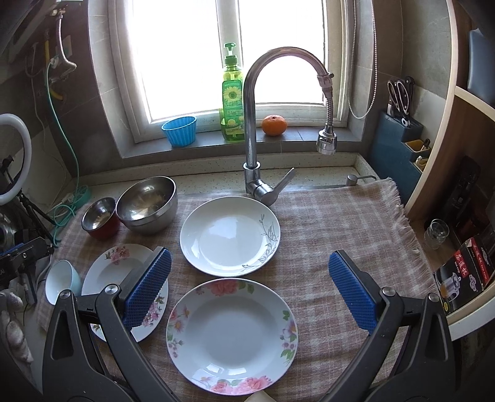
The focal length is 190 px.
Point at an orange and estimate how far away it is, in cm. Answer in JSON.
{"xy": [274, 125], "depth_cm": 51.8}
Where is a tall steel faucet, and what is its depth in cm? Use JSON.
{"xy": [252, 130], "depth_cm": 34.5}
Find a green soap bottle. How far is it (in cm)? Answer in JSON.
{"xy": [232, 105], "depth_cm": 46.2}
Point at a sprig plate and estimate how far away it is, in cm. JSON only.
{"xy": [230, 237], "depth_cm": 35.5}
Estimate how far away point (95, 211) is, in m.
0.368
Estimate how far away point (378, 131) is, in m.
0.457
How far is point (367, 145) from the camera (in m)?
0.519
